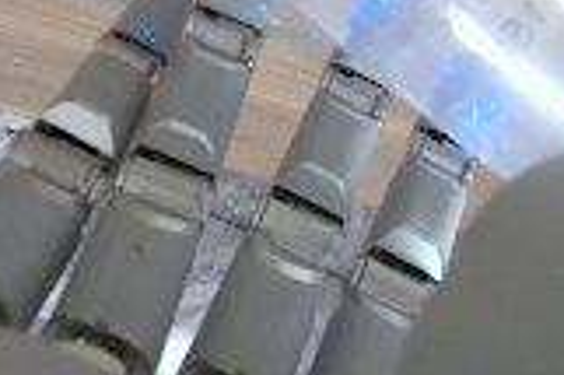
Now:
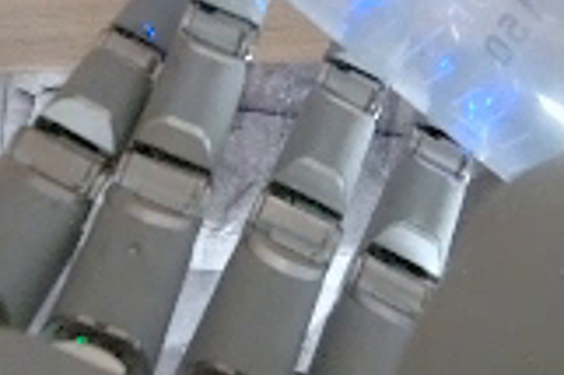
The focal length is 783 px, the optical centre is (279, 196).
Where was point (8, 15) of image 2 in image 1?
out of view
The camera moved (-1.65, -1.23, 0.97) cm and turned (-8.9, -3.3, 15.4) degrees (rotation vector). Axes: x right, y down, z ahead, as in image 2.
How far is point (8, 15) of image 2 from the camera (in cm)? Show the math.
Match in image 1: out of view, so can't triangulate
Depth: about 46.0 cm
